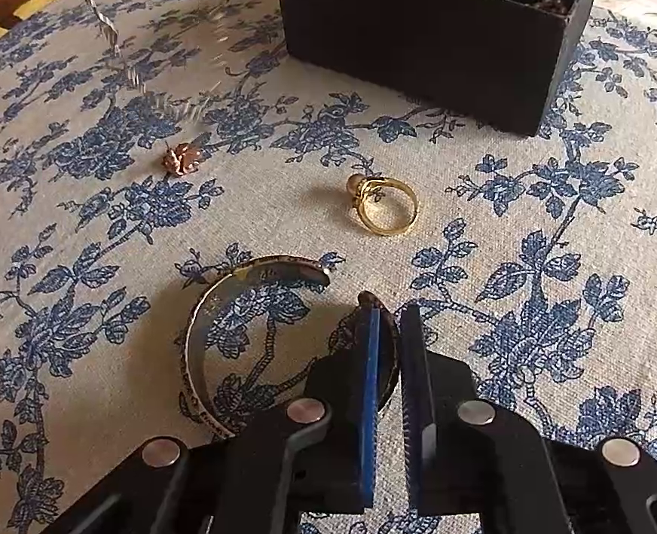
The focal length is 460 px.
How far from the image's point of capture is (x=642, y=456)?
0.061 meters

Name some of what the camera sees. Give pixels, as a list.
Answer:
- patterned bangle [212, 346]

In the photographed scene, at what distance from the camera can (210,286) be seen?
0.466 feet

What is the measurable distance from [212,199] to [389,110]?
0.082 m

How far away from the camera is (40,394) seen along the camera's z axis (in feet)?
0.427

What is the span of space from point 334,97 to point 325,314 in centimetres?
10.4

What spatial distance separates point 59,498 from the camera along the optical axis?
0.365ft

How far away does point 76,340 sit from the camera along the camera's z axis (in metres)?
0.140

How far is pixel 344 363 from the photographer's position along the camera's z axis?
0.097 m

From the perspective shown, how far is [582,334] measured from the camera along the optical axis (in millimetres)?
124

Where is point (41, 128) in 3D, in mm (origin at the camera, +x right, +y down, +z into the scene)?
(-157, -67, 207)

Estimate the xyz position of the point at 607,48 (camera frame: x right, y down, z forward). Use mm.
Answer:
(154, -119, 203)

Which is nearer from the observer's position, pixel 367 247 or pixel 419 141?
pixel 367 247

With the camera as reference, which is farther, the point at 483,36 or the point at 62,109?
the point at 62,109

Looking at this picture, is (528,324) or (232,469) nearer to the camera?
(232,469)

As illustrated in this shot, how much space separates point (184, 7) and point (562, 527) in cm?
32.0

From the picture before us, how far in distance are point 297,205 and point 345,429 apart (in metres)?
0.096

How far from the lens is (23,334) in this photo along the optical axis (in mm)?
142
